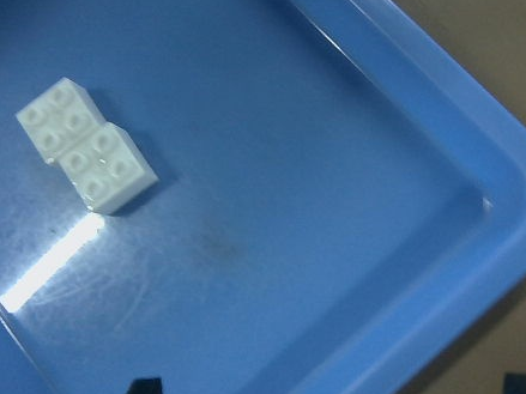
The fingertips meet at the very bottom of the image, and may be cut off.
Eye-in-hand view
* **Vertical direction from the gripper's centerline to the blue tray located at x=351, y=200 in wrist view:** up
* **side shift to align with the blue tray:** 2 cm right
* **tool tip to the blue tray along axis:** 11 cm
